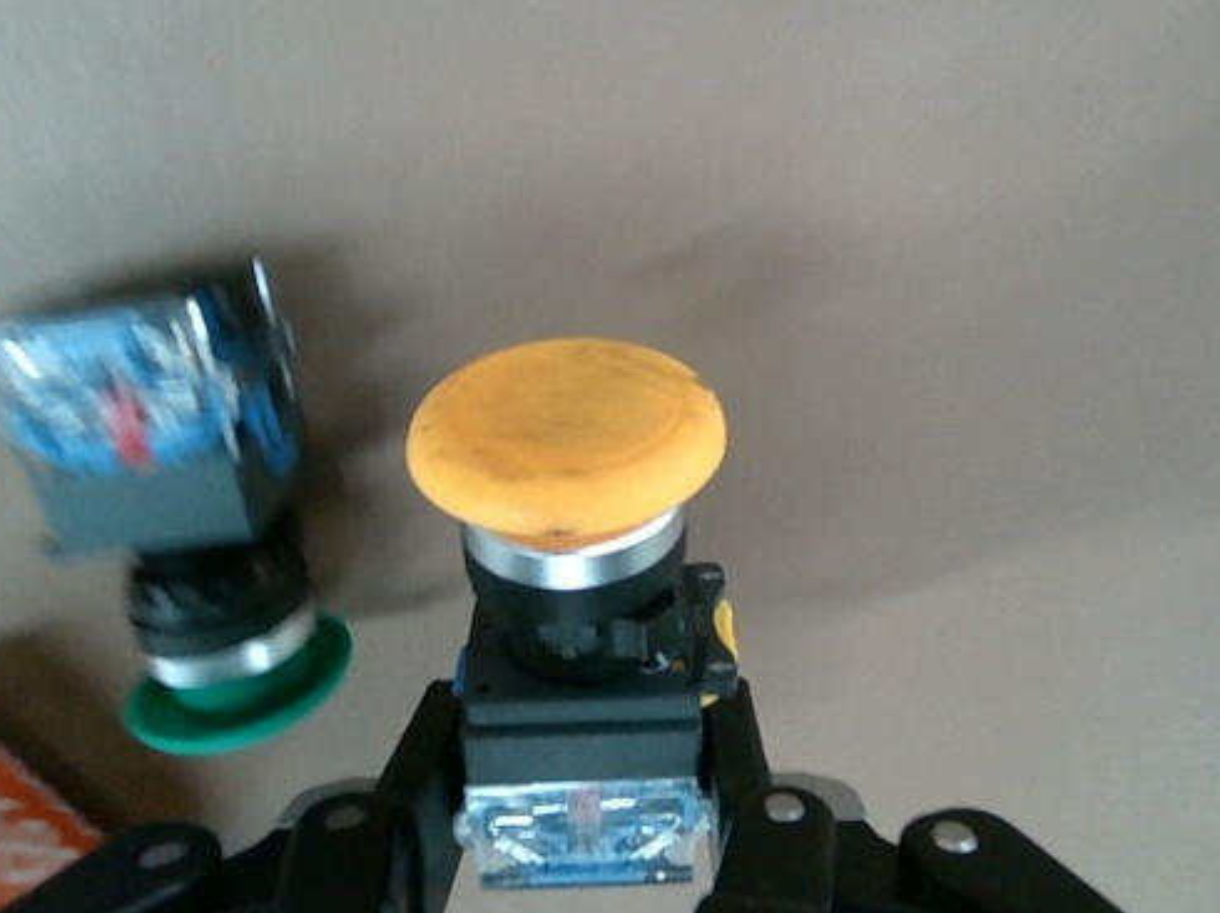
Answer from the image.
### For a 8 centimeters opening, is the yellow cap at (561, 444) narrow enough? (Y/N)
Y.

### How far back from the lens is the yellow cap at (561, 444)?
Approximately 112 millimeters.

